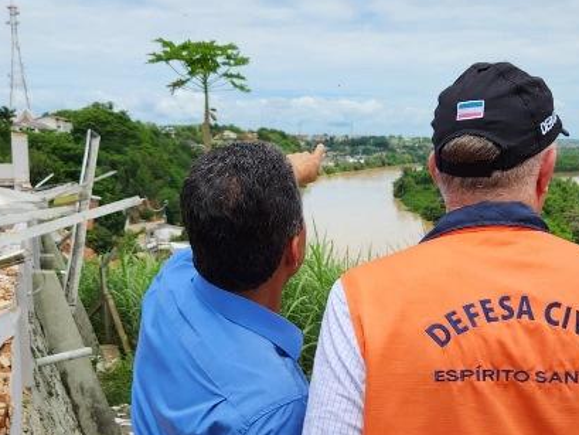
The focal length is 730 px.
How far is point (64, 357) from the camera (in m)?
4.17
